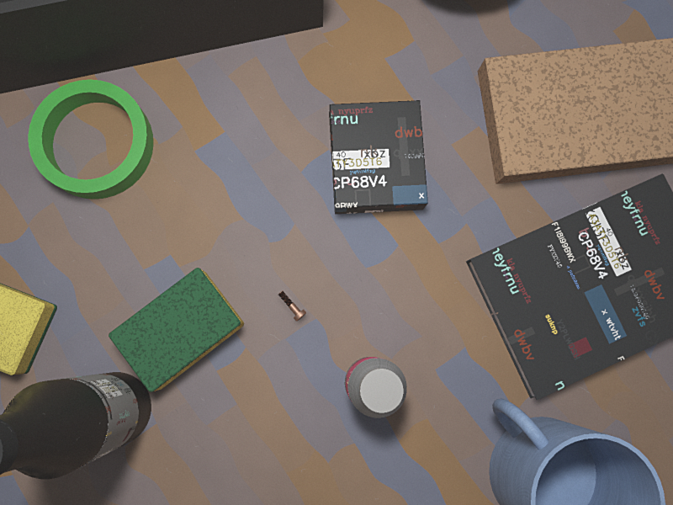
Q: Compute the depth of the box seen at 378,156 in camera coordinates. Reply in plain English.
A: Approximately 55.8 cm.
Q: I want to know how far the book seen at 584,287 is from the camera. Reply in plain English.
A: 55.9 cm from the camera.
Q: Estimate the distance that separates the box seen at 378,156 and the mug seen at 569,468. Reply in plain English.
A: About 30.4 cm.
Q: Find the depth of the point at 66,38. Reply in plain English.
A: Close to 52.1 cm.
